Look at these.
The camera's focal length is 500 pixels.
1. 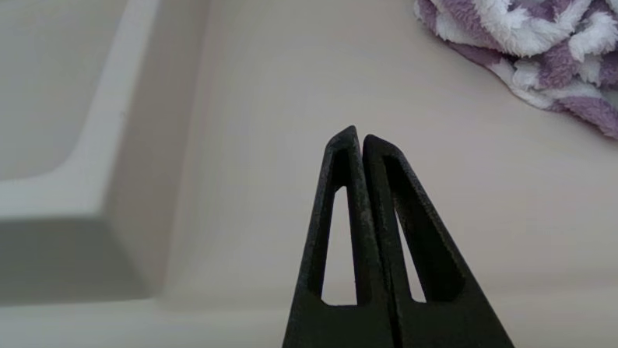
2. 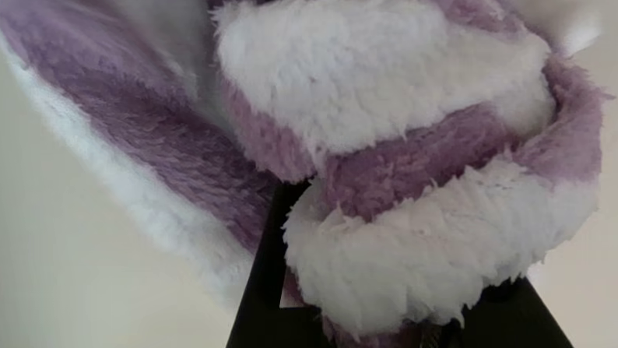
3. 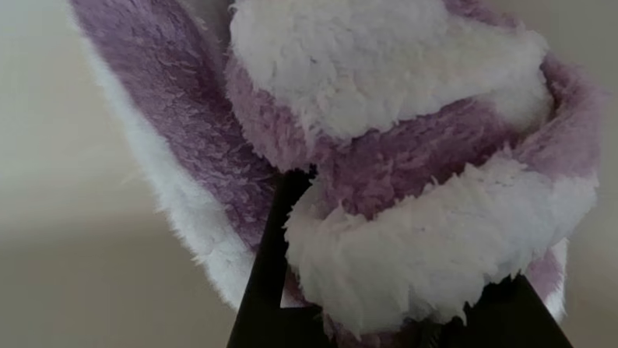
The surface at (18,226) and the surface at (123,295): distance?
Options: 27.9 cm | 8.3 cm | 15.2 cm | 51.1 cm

8.3 cm

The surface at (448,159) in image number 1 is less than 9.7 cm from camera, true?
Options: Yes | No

No

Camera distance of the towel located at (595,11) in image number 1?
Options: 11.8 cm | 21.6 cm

21.6 cm

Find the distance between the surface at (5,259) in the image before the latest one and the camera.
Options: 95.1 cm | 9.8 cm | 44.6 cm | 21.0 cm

21.0 cm

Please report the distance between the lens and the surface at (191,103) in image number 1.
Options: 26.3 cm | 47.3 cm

26.3 cm

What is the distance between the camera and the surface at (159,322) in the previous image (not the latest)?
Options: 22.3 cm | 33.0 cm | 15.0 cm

22.3 cm

